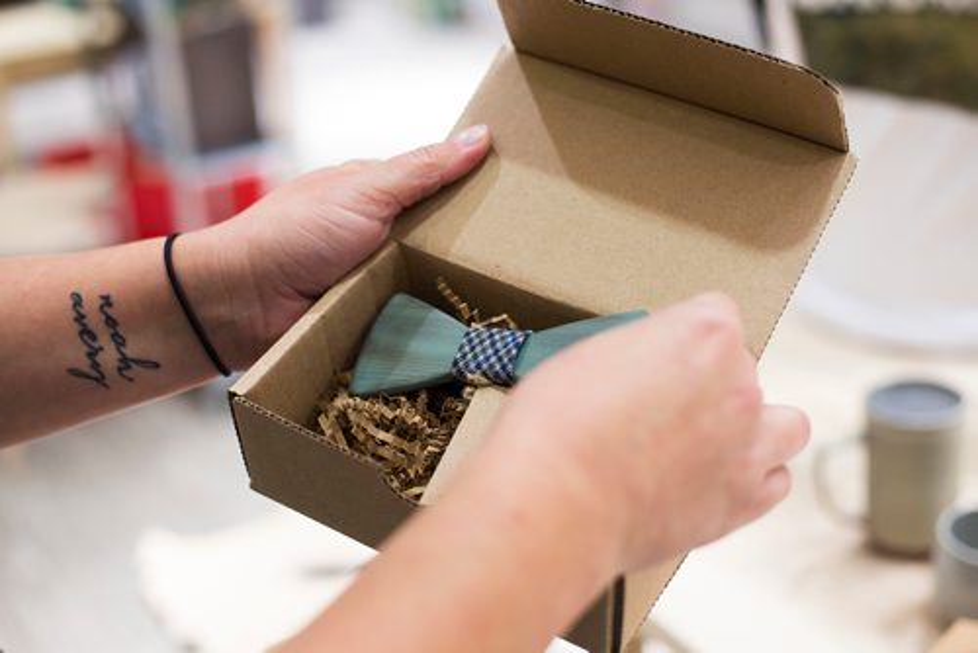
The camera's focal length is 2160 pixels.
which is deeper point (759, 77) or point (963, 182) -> Point (963, 182)
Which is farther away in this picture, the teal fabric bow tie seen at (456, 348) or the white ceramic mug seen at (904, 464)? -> The white ceramic mug
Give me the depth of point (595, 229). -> 832 millimetres
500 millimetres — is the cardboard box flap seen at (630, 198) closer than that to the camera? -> No
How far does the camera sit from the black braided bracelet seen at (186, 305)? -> 944 millimetres
